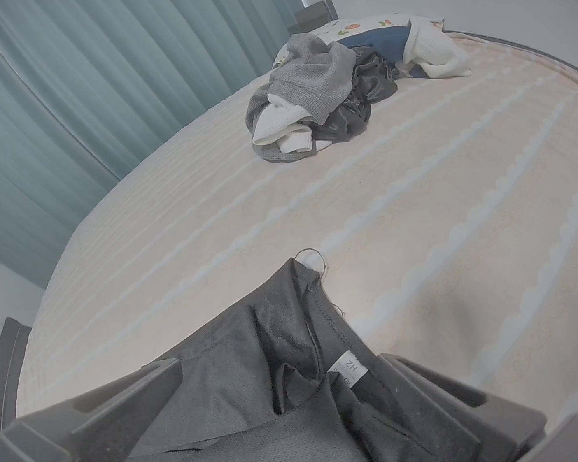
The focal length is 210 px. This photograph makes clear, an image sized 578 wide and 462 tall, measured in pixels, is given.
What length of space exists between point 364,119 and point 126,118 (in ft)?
4.85

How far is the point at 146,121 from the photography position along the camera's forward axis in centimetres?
114.1

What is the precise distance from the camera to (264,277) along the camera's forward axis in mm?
199

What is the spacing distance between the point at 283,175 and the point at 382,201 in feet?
0.47

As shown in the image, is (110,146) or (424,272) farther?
(110,146)

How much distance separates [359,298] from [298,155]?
216 millimetres

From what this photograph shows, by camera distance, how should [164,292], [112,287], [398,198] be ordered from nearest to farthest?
[398,198] → [164,292] → [112,287]

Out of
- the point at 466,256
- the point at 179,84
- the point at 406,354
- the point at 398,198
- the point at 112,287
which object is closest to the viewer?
the point at 406,354

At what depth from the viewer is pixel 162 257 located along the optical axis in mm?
294

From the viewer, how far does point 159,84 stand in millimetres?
1043

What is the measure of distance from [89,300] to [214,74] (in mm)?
1404

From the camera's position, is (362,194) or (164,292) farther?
(164,292)

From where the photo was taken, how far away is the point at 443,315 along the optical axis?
121 millimetres

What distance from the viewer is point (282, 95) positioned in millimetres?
260

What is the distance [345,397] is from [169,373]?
93 mm

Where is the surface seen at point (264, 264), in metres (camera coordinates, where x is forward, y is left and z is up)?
(0.209, 0.024, -0.033)

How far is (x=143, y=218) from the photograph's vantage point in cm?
43.8

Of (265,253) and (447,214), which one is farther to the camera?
(265,253)

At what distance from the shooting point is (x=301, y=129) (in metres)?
0.29

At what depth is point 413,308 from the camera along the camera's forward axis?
0.13 meters

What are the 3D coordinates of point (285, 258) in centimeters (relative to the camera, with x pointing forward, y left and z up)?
(20.4, 0.4, -2.6)

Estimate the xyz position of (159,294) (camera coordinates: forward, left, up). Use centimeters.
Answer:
(24.4, 17.0, -8.1)

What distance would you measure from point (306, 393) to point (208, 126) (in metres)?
0.83
